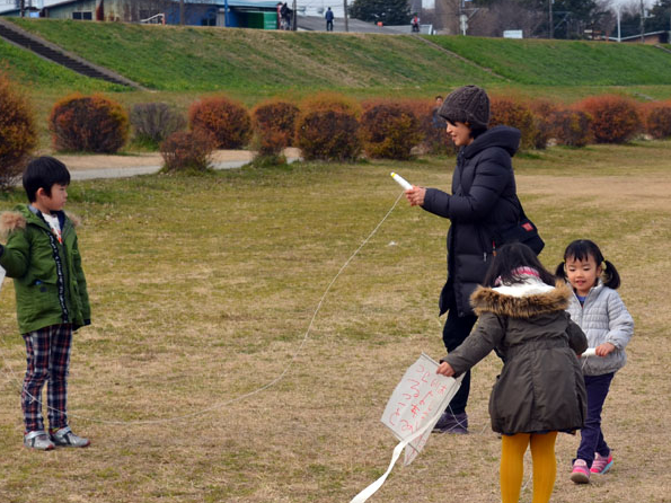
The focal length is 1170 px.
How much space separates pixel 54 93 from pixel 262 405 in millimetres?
37815

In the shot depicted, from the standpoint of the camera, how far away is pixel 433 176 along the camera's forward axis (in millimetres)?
25890

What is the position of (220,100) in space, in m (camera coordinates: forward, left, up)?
(33.06, 3.21, 4.21)

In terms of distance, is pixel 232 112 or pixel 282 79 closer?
pixel 232 112

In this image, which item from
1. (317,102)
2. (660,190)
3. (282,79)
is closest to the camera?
(660,190)

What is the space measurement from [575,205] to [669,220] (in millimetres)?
2378

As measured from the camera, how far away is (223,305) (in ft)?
34.6

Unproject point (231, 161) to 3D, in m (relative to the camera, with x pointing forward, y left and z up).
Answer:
(28.08, 2.46, 2.13)

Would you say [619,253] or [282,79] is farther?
[282,79]

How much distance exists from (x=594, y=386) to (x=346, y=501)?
4.14 feet

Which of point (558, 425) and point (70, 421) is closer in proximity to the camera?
point (558, 425)

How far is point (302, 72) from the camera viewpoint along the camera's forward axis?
199 ft

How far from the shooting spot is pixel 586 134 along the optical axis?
3752 centimetres

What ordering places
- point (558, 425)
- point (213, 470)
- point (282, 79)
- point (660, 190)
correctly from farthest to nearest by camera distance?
point (282, 79) → point (660, 190) → point (213, 470) → point (558, 425)

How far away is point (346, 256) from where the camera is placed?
13873mm

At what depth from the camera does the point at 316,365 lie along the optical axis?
26.6 ft

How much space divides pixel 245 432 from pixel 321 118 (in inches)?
833

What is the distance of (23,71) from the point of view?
4654cm

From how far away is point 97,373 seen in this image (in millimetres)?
7795

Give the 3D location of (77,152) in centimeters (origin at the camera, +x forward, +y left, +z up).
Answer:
(2925, 634, 242)

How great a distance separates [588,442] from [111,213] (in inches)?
511

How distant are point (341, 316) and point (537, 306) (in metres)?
5.50

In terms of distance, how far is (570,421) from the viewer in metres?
4.50
